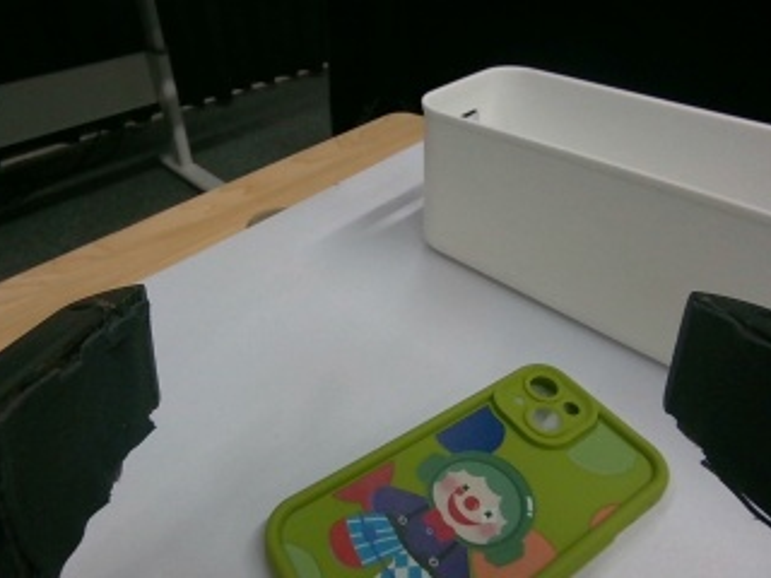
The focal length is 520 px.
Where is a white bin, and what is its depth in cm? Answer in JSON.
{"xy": [622, 198], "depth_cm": 22.6}
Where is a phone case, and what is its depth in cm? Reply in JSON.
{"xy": [502, 492], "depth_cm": 19.7}
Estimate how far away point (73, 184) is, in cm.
174.0
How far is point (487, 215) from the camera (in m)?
0.284
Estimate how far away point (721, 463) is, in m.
0.079
